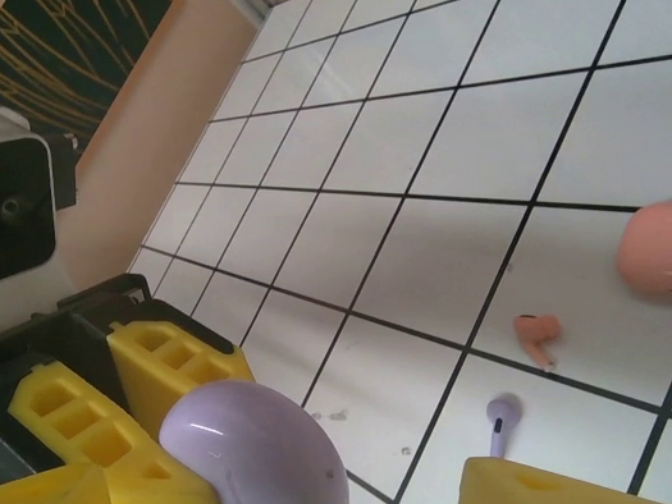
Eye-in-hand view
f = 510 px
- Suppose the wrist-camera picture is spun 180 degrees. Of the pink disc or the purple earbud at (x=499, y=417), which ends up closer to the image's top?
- the purple earbud
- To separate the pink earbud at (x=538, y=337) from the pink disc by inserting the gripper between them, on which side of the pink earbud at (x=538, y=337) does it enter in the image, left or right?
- right
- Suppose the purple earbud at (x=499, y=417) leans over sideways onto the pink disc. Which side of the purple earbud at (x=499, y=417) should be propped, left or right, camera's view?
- right
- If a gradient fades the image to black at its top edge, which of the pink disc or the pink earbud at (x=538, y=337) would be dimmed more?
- the pink disc
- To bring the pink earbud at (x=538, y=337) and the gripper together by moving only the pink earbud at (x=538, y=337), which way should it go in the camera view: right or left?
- left
